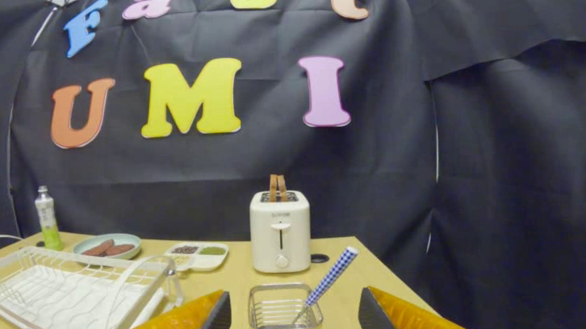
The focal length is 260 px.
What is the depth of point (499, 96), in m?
0.528
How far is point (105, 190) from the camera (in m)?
0.749
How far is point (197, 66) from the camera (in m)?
0.769
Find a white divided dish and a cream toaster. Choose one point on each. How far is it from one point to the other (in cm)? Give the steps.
White divided dish: at (201, 261), depth: about 55.1 cm
Cream toaster: at (279, 219), depth: about 50.6 cm
Difference across the image: about 22.1 cm
Depth difference = 55.1 - 50.6 = 4.5 cm
Distance = sqrt(difference across the image^2 + depth difference^2) = sqrt(22.1^2 + 4.5^2) = 22.6 cm
